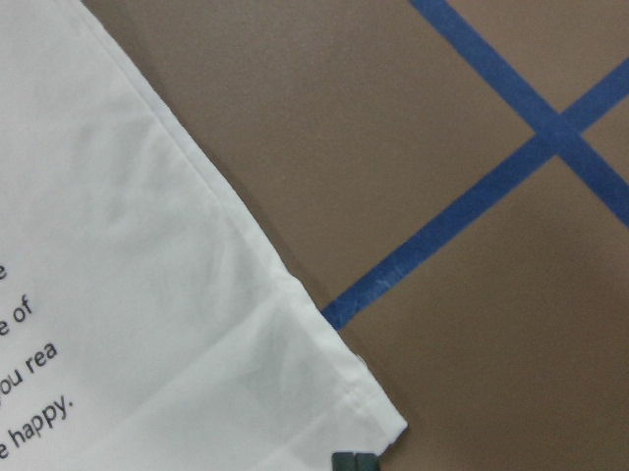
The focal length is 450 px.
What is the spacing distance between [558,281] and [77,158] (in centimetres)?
20.4

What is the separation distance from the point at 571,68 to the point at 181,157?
0.155m

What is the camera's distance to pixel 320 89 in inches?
7.26

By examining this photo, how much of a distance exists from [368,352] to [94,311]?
0.387ft

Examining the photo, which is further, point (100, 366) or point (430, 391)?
point (100, 366)

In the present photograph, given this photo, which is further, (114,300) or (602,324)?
(114,300)

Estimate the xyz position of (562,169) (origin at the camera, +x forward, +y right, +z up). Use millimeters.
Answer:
(162, 88, 23)

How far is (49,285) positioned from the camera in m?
0.202

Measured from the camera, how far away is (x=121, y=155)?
0.199 m

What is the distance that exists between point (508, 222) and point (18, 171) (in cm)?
21.6

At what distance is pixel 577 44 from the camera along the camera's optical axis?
0.538 ft

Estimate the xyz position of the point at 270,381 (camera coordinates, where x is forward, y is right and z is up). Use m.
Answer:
(0.176, -0.017, -0.057)

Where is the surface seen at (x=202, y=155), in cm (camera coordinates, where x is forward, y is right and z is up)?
(19.2, -4.8, 3.3)

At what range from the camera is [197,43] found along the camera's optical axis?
0.199m

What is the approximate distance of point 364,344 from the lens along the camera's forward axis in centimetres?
17.2

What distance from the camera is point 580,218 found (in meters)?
0.159

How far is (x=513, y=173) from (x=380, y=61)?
67 millimetres

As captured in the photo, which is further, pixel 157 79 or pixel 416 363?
pixel 157 79

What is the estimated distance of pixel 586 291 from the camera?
0.157 m

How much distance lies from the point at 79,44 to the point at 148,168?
0.238 ft

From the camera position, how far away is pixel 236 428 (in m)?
0.178

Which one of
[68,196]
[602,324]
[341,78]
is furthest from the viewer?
[68,196]

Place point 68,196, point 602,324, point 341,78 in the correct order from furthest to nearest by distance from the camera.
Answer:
1. point 68,196
2. point 341,78
3. point 602,324
